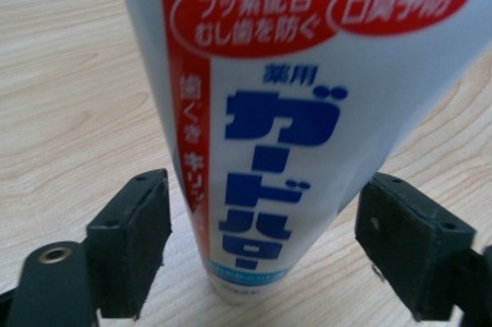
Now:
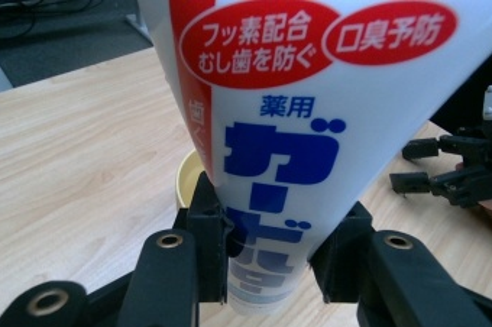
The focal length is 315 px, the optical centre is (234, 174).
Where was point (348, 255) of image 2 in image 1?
on the gripper
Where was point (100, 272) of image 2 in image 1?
hidden
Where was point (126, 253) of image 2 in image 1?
hidden
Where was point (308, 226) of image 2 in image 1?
on the gripper
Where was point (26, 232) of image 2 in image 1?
[131, 57]
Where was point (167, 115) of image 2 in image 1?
out of view
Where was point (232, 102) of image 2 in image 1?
moved
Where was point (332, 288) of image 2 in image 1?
on the gripper
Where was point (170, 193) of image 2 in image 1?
hidden
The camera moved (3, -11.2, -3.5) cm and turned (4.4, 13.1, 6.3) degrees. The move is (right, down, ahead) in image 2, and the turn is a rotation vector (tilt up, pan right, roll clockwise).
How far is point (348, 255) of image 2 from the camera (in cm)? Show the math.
In image 1: it moves with the camera, so can't triangulate
Estimated depth ≈ 8.2 cm
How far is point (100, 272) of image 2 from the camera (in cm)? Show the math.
In image 1: hidden, so can't triangulate
Estimated depth ≈ 25.5 cm
